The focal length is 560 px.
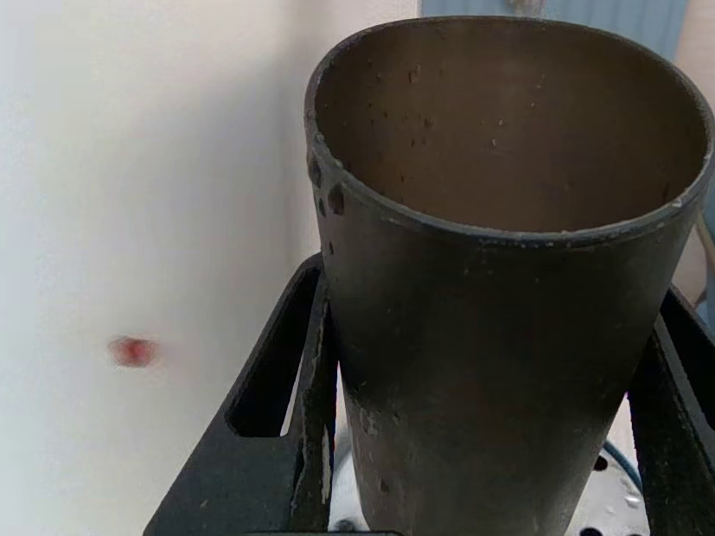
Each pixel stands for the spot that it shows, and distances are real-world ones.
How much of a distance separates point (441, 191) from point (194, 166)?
0.061m

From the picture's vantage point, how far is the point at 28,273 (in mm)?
149

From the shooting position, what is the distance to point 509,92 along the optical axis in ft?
0.385

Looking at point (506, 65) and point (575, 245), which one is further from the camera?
point (506, 65)

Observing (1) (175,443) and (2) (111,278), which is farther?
(1) (175,443)

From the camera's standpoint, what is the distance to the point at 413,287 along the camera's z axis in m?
0.077

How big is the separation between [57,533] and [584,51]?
226 millimetres

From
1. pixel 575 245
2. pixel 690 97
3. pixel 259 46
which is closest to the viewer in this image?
pixel 575 245

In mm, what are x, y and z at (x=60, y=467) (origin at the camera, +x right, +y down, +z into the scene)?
(-94, 63, 187)

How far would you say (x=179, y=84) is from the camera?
0.135 metres

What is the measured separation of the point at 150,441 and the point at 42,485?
45 millimetres

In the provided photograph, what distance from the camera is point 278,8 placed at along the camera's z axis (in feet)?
0.458

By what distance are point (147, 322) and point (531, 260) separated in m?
0.122

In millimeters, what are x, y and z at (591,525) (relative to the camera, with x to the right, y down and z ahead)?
(92, 101, 208)

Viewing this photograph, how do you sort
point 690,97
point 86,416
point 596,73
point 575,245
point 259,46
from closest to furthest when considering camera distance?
point 575,245 < point 690,97 < point 596,73 < point 259,46 < point 86,416

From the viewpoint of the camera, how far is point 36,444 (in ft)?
0.604

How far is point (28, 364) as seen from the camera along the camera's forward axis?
0.165 meters

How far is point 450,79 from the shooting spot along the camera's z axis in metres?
0.116

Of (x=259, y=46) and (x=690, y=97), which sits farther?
(x=259, y=46)

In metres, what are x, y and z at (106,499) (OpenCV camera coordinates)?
(-0.082, 0.076, 0.192)

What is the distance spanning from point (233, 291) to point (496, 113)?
0.288 feet

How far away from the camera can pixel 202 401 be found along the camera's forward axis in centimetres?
17.7

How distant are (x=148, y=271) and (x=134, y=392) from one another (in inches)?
1.60
